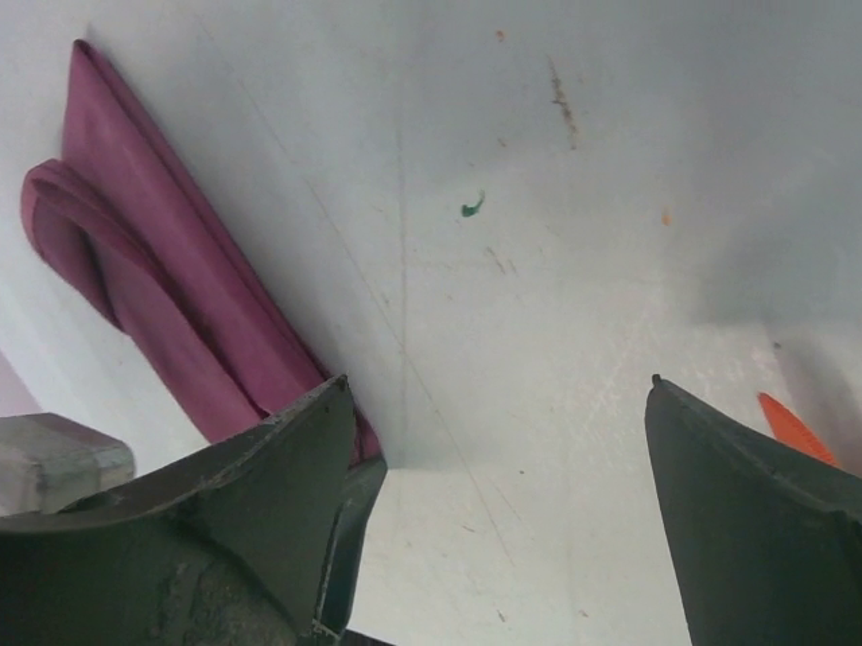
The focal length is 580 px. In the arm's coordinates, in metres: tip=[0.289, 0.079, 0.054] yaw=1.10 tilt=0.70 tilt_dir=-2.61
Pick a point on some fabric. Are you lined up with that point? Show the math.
Fabric: at (124, 229)
Spot straight below the gripper: (579, 319)
Gap right in the image ≈ -0.261 m
Gap up in the image ≈ -0.024 m (measured in the arm's xy plane; from this camera angle, the point appears above the landing spot)
Image right, in the arm's axes = (cos(yaw), sin(yaw)) = (cos(1.10), sin(1.10)) = (0.454, 0.891)
Image up, in the arm's axes = (-sin(yaw), cos(yaw)) = (-0.891, 0.454)
Move = gap right × image right + gap up × image up = -0.261 × (0.454, 0.891) + (-0.024) × (-0.891, 0.454) = (-0.097, -0.243) m
New position = tip + move = (0.289, 0.079) + (-0.097, -0.243) = (0.192, -0.164) m
Length of the move = √((-0.097)² + (-0.243)²) = 0.262 m
Lined up (within 0.02 m)? 0.262 ≥ 0.02, so no
